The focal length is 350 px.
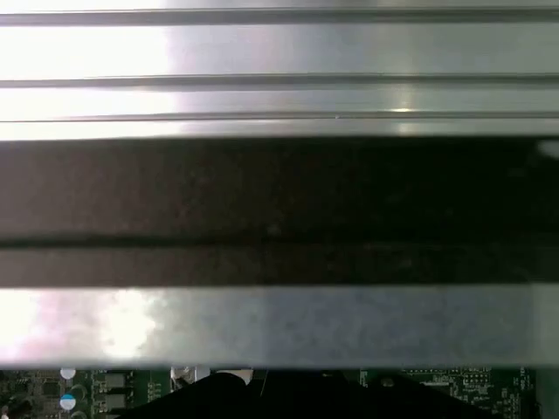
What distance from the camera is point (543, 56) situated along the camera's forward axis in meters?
0.202

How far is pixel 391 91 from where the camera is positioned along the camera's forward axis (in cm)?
20.7

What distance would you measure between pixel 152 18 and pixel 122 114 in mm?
59

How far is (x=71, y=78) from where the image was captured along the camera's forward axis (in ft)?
0.675

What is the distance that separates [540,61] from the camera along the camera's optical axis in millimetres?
203

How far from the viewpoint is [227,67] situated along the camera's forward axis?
20.5 cm

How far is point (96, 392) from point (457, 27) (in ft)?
0.935

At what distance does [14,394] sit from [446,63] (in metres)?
0.300

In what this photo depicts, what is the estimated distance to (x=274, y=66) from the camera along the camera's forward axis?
8.06 inches

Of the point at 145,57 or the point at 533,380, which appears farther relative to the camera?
the point at 145,57

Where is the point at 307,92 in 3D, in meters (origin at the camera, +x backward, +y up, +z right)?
(-0.207, 0.073, 0.018)

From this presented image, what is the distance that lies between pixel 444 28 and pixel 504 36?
0.036 meters

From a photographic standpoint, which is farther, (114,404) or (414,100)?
(414,100)

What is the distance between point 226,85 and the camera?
20.7cm

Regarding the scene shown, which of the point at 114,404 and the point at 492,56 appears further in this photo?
the point at 492,56

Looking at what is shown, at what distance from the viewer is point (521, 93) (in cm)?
20.6

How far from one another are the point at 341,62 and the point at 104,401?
8.90 inches

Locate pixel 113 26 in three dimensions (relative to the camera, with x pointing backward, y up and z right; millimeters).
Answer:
(-203, 111, -97)

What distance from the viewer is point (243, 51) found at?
204mm

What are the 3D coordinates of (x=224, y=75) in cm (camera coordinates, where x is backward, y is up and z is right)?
(-20.6, 8.2, -3.2)

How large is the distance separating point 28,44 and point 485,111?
0.276m
